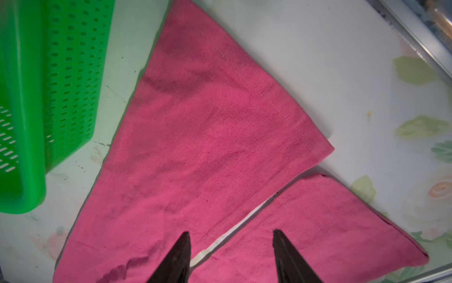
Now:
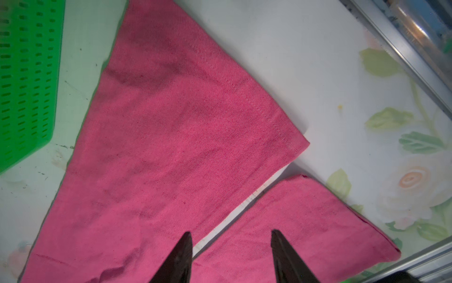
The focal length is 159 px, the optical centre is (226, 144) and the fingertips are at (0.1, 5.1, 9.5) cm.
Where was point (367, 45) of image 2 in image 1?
[401, 52]
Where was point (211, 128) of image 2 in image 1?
[236, 132]
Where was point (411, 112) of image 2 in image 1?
[446, 121]
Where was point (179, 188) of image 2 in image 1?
[203, 186]
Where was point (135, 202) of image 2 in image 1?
[161, 198]
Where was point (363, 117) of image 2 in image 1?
[393, 124]
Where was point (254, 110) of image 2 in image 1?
[279, 115]
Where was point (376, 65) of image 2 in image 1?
[410, 72]
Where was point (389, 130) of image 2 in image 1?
[421, 138]
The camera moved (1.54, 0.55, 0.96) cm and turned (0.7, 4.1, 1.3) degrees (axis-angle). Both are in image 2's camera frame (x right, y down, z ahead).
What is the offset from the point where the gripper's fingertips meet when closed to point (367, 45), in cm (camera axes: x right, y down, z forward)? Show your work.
In image 1: (401, 52)
Lens distortion: small
With the camera's turn undone = (401, 52) rotated by (-0.7, -4.1, -1.3) degrees = (375, 57)
Parallax in y = 57 - 45 = 12 px
Pixels from centre = 57 - 144 = -87 px
Depth = (focal length * move down - pixels from centre * move ahead) / parallax = (159 * 0.55 - (-87) * 0.96) / 12 = (87.45 - (-83.52)) / 12 = 170.97 / 12 = 14.2 cm
Right of the camera ~ 12.6 cm
Down from the camera ~ -8.3 cm
From the fingertips = (right, down, depth) - fingertips = (12.6, -8.3, 14.2) - (0.1, 5.1, 9.5) = (12.5, -13.4, 4.7) cm
If I closed now, would that point be between the fingertips? no
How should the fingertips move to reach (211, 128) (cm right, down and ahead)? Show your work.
In image 1: (236, 132)
Lens distortion: small
With the camera's turn undone = (236, 132) rotated by (-0.7, -4.1, -1.3) degrees = (224, 134)
Parallax in x = 224 - 211 = 13 px
Pixels from centre = 224 - 226 = -2 px
Depth = (focal length * move right - pixels from centre * move ahead) / parallax = (159 * 1.54 - (-2) * 0.96) / 13 = (244.86 - (-1.92)) / 13 = 246.78 / 13 = 19.0 cm
Right of the camera = (x - centre x) * depth / focal length = (211 - 226) * 19.0 / 159 = -1.8 cm
Down from the camera = (y - centre y) * depth / focal length = (128 - 144) * 19.0 / 159 = -1.9 cm
From the fingertips = (right, down, depth) - fingertips = (-1.8, -1.9, 19.0) - (0.1, 5.1, 9.5) = (-1.9, -7.0, 9.5) cm
If I closed now, would that point be between the fingertips? no
